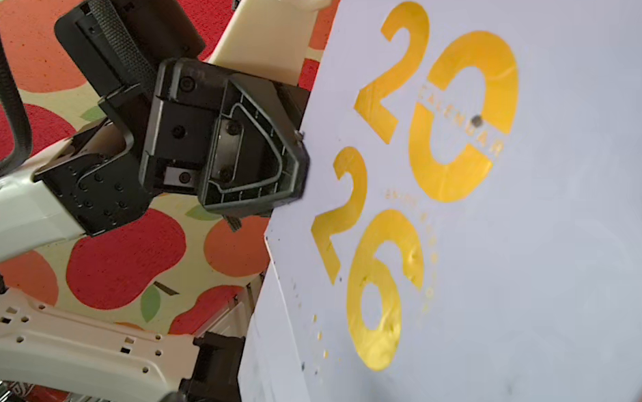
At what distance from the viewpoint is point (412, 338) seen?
106mm

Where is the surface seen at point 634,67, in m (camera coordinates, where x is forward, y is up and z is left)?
(0.058, 0.017, -0.043)

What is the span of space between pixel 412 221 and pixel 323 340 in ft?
0.184

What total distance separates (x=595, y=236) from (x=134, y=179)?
271 mm

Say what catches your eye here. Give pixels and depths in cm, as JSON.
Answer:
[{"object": "lilac cover", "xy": [588, 223], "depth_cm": 6.3}]

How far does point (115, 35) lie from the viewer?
250mm

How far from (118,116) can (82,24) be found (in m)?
0.050

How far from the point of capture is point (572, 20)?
0.068m

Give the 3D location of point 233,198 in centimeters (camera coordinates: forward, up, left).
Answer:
(20.8, 0.2, 3.7)

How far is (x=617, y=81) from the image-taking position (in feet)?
0.197

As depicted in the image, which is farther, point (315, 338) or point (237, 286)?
point (237, 286)

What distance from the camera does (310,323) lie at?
159 millimetres

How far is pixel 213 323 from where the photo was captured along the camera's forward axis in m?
0.858

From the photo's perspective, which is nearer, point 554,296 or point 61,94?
point 554,296

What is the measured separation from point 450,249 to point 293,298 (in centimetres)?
9.3

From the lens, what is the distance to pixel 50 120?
0.680 metres

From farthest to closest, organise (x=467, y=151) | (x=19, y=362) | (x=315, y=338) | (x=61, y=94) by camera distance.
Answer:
1. (x=61, y=94)
2. (x=19, y=362)
3. (x=315, y=338)
4. (x=467, y=151)

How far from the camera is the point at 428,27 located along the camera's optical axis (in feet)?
0.369
